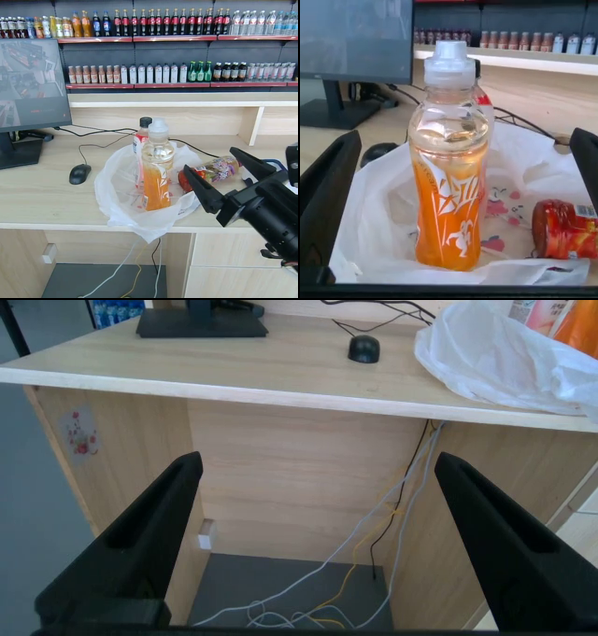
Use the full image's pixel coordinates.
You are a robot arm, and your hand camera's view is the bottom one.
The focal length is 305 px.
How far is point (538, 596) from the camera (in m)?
0.07
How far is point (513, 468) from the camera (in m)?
0.60
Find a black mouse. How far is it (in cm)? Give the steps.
Pixel: (363, 348)
Edges: (349, 348), (379, 348)
Apparent size = 379 - 349 = 30 px
Physical size: about 5.1 cm
Distance = focal length * physical size / apparent size = 305 * 5.1 / 30 = 51.9 cm
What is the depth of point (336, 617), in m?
1.19
